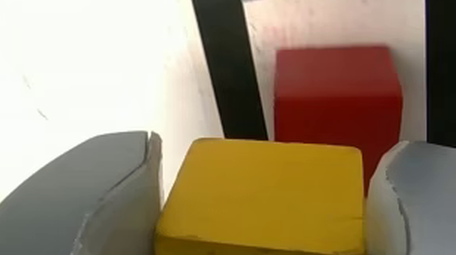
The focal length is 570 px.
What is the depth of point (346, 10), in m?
0.203
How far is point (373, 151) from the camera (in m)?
0.188
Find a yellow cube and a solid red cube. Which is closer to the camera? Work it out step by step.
Yellow cube: at (261, 223), depth ≈ 10.9 cm
Solid red cube: at (336, 95), depth ≈ 18.3 cm
Compare the depths: 10.9 < 18.3
Closer to the camera: yellow cube
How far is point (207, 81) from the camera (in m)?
0.230
